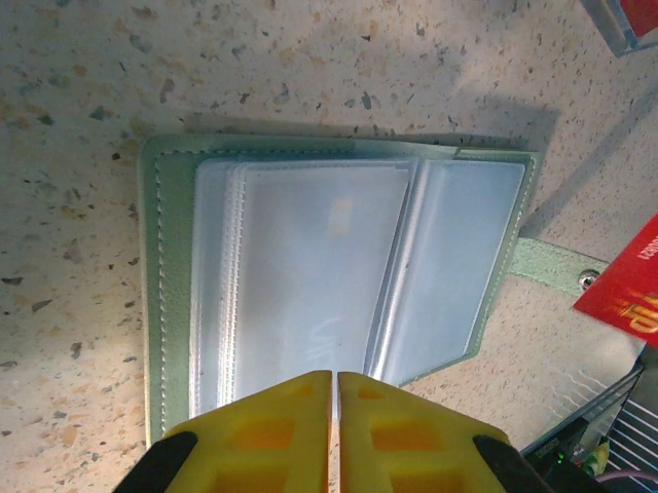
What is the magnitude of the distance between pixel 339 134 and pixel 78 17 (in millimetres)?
64

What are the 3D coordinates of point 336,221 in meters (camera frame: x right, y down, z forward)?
(0.002, -0.007, 0.111)

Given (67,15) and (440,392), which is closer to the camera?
(67,15)

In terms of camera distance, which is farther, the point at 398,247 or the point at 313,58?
the point at 398,247

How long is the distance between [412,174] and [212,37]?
0.068 m

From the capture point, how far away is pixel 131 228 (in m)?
0.089

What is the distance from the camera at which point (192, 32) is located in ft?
0.266

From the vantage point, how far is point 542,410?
35.3cm

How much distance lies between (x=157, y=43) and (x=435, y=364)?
16.2 centimetres

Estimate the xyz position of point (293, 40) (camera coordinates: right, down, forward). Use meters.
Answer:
(-0.008, -0.048, 0.094)

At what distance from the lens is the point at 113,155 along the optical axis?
0.081m

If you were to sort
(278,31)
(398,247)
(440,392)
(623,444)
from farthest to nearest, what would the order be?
(623,444), (440,392), (398,247), (278,31)

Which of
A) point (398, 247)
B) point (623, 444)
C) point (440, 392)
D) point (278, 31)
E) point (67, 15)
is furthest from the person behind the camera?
point (623, 444)

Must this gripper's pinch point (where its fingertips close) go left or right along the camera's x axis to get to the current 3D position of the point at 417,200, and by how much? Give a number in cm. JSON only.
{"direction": "right", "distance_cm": 2.8}

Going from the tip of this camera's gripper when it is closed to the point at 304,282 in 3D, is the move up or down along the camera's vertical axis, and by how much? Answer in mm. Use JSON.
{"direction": "up", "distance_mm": 24}

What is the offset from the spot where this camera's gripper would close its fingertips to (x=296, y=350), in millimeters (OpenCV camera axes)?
(-11, -2, 29)

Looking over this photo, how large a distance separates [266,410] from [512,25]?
0.474 ft

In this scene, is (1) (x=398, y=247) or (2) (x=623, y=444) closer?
(1) (x=398, y=247)

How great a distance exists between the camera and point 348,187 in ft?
0.357

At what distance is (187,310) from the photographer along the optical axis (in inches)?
3.77

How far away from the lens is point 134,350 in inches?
3.95

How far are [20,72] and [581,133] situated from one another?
220 millimetres

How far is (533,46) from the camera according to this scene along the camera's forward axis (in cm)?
14.7

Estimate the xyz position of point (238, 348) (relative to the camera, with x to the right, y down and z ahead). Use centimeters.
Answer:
(-2.5, 2.8, 10.8)

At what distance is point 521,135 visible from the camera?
0.543 ft

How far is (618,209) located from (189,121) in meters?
0.291

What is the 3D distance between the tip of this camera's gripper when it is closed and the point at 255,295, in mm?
32
